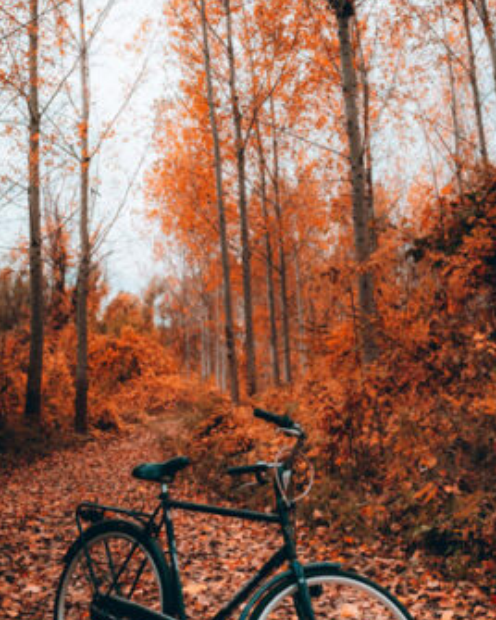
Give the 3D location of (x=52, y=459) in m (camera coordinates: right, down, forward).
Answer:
(-3.17, 2.38, 9.84)

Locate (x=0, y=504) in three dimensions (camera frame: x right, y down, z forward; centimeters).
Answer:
(-274, 212, 674)

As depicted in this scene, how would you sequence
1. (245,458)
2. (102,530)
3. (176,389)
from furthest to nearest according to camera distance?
1. (176,389)
2. (245,458)
3. (102,530)

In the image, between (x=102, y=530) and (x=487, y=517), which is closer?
(x=102, y=530)

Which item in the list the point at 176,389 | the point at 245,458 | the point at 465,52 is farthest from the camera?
the point at 176,389

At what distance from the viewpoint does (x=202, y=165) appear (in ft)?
50.6

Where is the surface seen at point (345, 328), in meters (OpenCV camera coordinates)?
(1.22, 0.20, 7.83)

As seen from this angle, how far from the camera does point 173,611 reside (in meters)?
3.04

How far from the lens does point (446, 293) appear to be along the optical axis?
6326 millimetres

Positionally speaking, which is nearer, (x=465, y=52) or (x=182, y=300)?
(x=465, y=52)

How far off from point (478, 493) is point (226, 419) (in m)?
5.27

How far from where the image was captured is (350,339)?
776cm

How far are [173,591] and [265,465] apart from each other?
2.61ft

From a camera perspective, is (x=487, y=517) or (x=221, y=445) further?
(x=221, y=445)

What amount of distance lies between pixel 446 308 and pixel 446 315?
0.14 m

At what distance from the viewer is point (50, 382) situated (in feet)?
42.2

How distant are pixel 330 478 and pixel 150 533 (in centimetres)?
375

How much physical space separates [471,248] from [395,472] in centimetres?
222

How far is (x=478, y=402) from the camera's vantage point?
16.5 ft

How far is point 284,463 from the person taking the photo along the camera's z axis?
2.94 metres

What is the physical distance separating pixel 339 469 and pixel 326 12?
10.1 metres

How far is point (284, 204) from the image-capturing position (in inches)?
723

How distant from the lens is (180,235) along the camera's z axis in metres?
22.8
